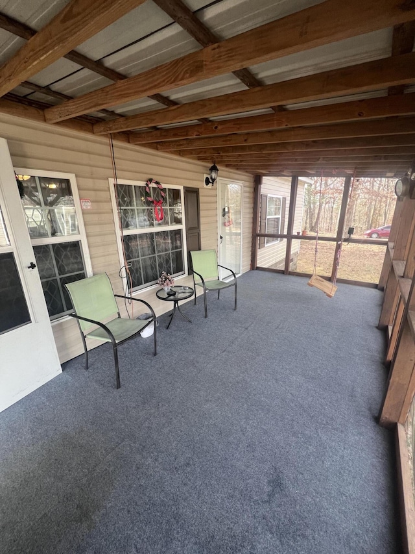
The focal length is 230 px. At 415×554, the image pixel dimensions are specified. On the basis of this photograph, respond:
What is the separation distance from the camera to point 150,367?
2572 millimetres

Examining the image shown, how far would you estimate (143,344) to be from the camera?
9.96 feet

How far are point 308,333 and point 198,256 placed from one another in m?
2.15

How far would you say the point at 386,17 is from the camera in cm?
81

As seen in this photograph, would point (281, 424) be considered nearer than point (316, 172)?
Yes

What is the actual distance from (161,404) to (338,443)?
57.0 inches

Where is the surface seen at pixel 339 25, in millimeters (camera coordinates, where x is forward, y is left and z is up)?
(860, -494, 942)

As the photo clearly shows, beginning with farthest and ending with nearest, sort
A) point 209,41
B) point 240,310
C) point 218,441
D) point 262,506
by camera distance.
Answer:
point 240,310, point 218,441, point 262,506, point 209,41

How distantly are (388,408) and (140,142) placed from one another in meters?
3.55

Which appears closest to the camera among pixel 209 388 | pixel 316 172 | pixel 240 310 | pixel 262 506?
pixel 262 506

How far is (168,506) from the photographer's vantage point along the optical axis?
4.45 ft

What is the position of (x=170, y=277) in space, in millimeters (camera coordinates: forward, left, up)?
(3449, 560, -10)

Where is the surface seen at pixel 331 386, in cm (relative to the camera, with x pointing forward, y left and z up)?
(229, -124, -109)

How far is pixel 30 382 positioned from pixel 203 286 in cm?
235

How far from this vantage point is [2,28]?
1.09 m

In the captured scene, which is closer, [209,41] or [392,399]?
[209,41]

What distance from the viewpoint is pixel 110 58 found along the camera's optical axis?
1.35 metres

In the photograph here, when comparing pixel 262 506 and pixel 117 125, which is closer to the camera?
pixel 262 506

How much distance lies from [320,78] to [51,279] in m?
2.86

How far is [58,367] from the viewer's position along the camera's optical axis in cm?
246

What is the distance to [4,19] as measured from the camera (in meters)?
1.05

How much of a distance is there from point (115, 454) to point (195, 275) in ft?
9.17

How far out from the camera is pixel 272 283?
5.38m
